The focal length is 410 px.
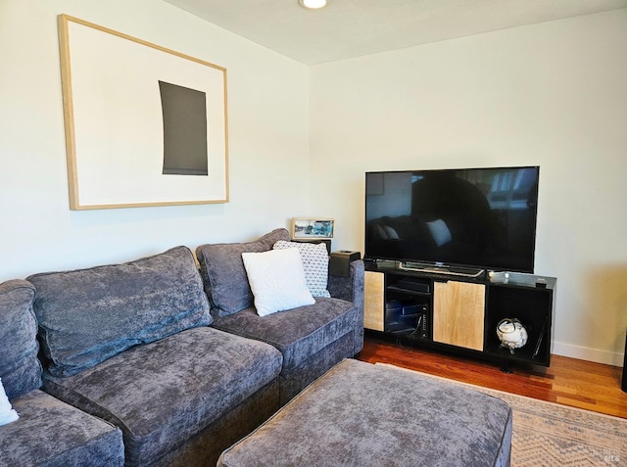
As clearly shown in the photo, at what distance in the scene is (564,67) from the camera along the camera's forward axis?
9.22ft

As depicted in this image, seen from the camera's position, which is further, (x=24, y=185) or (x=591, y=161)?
(x=591, y=161)

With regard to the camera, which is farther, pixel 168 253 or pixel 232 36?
pixel 232 36

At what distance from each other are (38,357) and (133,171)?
111 cm

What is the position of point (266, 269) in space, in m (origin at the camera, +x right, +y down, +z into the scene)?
(-0.29, 0.23, 2.57)

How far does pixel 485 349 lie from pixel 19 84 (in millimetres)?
3102

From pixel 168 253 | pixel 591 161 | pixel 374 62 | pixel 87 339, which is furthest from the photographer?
pixel 374 62

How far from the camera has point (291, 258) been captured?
2703 mm

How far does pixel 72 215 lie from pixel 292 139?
2.08 metres

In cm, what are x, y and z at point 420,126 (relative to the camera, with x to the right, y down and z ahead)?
(89, -88, 338)

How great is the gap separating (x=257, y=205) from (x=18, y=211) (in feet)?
5.67

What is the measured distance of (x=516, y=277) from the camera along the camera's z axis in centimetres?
294

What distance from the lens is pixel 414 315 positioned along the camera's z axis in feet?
10.5

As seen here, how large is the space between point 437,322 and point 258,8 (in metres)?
2.46

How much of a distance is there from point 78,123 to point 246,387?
5.19 ft

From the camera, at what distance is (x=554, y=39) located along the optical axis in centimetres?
282

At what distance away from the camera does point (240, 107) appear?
315 centimetres

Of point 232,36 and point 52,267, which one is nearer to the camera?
point 52,267

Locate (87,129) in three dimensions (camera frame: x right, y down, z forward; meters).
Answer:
(-1.19, -0.55, 2.16)

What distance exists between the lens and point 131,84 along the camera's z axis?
92.0 inches

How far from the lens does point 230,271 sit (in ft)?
8.38

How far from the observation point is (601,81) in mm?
2715

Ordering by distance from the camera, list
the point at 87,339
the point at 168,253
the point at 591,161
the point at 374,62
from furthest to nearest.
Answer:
the point at 374,62 → the point at 591,161 → the point at 168,253 → the point at 87,339
